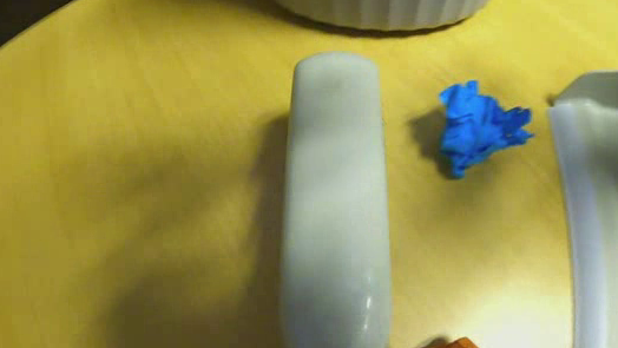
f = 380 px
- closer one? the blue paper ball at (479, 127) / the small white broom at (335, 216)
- the small white broom
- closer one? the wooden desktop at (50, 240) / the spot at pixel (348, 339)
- the spot at pixel (348, 339)
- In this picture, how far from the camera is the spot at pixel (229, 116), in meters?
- 0.196 m
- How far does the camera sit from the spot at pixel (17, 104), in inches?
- 8.9 in
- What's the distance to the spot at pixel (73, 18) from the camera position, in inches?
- 10.9 in
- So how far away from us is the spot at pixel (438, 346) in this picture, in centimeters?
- 12.9 cm
